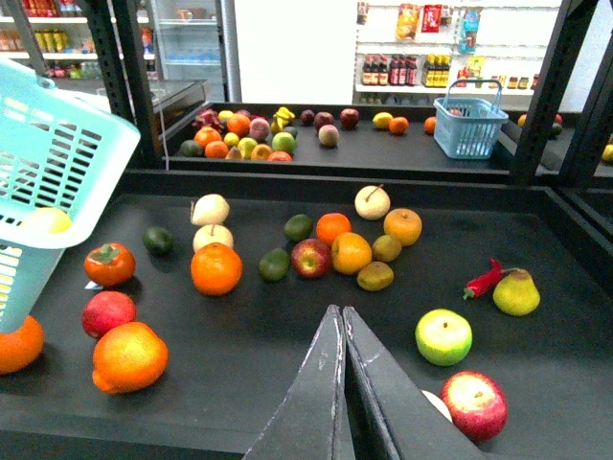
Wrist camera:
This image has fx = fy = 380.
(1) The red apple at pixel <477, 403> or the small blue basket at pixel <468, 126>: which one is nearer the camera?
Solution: the red apple
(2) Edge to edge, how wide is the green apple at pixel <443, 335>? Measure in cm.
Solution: 8.4 centimeters
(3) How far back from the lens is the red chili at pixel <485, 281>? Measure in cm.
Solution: 73.8 centimeters
